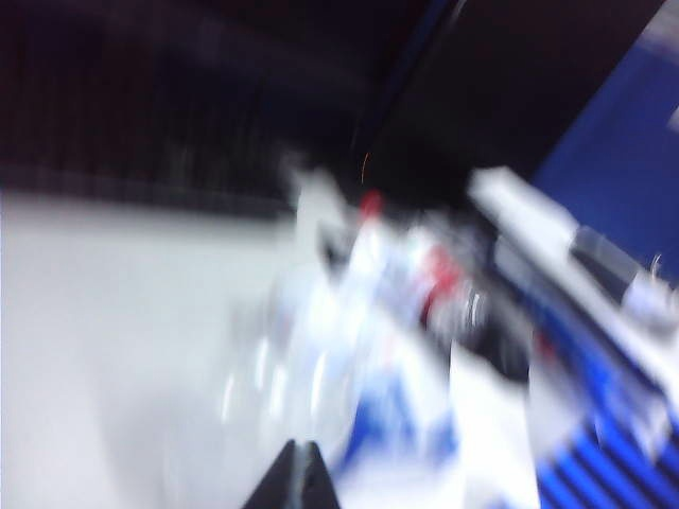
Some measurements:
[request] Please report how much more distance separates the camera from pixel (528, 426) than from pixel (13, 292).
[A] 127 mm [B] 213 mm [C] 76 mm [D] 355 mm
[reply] B
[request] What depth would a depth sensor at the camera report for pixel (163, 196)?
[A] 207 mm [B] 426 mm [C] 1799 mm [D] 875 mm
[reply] B
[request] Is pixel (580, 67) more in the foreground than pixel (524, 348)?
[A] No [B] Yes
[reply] A
